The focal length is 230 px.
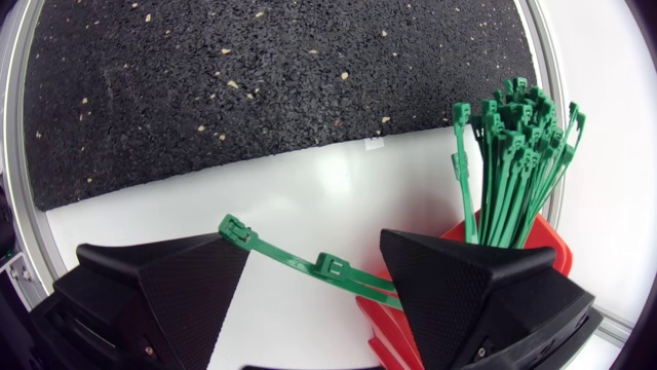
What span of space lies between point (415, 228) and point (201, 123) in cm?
17.2

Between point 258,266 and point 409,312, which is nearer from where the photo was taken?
point 409,312

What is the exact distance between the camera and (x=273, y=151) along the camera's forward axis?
0.125 meters

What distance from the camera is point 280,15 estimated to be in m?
0.114

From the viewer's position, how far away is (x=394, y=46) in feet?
0.449

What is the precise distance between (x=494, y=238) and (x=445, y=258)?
0.072 meters

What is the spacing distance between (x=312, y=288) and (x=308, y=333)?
0.171 ft

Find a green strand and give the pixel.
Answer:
(282, 256)

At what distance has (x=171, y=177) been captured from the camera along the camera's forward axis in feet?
0.384

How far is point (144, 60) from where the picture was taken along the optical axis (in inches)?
3.71

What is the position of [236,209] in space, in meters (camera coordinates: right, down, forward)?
(-0.049, 0.021, 0.133)

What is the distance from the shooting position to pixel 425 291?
0.066 meters

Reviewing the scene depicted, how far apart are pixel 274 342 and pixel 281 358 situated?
26 millimetres

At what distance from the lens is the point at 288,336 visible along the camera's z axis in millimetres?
160

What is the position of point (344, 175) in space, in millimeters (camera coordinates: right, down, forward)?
(17, 1, 151)

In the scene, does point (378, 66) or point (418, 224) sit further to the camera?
point (418, 224)

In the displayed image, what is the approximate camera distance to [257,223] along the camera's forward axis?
0.139 metres

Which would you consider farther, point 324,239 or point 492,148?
point 324,239
